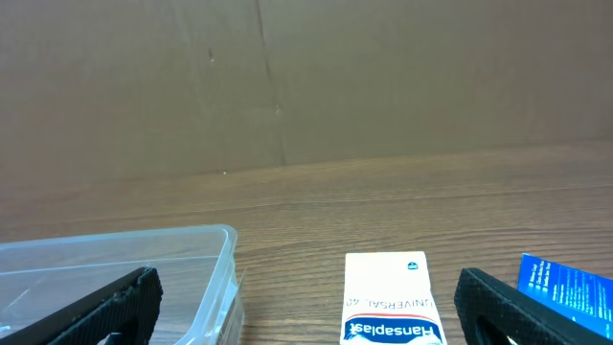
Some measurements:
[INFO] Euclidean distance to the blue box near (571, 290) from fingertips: 11.3 inches
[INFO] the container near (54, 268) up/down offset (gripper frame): 5.8 inches down
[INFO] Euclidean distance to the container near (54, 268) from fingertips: 13.3 inches
